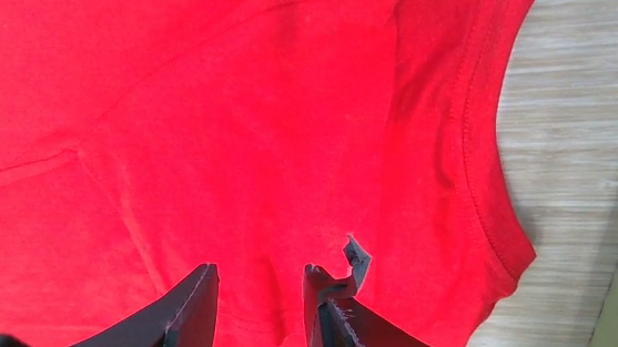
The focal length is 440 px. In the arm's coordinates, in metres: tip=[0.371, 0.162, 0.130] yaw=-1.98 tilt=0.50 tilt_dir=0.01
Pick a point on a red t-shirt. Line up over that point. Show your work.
Red t-shirt: at (243, 99)
Going straight down, the gripper lands at: (303, 172)
Gap right in the picture ≈ -0.034 m
Gap up in the picture ≈ 0.041 m
Picture right, in the arm's axes = (cos(yaw), sin(yaw)) = (cos(-1.98), sin(-1.98)) = (-0.398, -0.917)
Picture up, in the arm's axes = (-sin(yaw), cos(yaw)) = (0.917, -0.398)
Move = gap right × picture right + gap up × picture up = -0.034 × (-0.398, -0.917) + 0.041 × (0.917, -0.398) = (0.051, 0.015) m
Target = tip + move = (0.371, 0.162) + (0.051, 0.015) = (0.422, 0.177) m
Distance to move = √(0.051² + 0.015²) = 0.053 m
Lined up already (within 0.02 m)? 0.053 ≥ 0.02, so no
